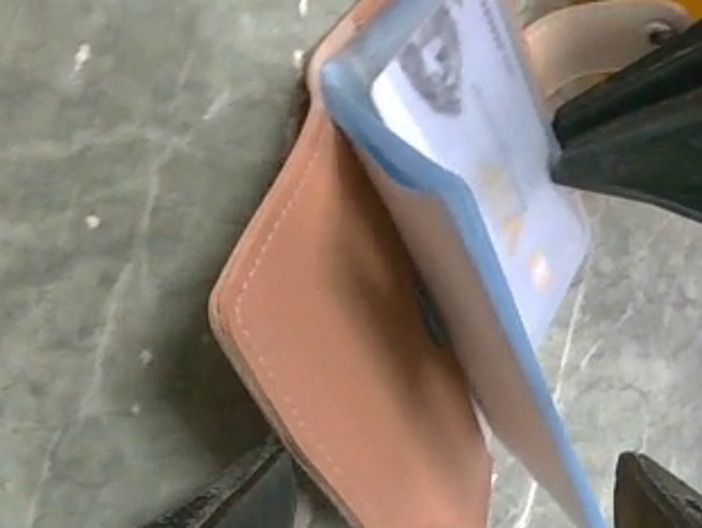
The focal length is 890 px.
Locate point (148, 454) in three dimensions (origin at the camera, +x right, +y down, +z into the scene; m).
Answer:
(-0.036, 0.034, 0.160)

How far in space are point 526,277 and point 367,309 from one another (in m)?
0.06

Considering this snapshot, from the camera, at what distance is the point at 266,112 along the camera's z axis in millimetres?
186

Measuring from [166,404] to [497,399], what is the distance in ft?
0.24

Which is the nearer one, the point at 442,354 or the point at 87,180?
the point at 87,180

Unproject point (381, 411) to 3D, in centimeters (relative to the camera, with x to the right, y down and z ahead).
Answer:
(0.6, 3.0, 17.8)

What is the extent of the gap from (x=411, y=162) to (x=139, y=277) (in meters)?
0.05

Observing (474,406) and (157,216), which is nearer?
(157,216)

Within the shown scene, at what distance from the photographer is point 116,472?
15.6 cm

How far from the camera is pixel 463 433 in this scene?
207 mm

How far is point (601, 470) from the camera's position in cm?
29.9

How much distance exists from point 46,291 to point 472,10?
0.387 feet

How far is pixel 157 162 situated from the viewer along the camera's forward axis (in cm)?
16.5

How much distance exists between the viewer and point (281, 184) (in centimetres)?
17.0

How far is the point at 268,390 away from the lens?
0.15m

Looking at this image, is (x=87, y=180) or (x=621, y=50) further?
(x=621, y=50)

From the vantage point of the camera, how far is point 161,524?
4.38 inches

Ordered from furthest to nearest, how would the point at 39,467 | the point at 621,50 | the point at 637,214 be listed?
the point at 637,214, the point at 621,50, the point at 39,467

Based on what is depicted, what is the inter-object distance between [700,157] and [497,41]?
0.06 metres

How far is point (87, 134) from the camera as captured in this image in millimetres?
155

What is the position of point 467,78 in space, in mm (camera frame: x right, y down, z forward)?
(28, -43, 211)

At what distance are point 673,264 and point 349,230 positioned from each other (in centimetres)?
21.4

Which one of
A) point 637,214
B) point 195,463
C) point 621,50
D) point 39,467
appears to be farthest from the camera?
point 637,214
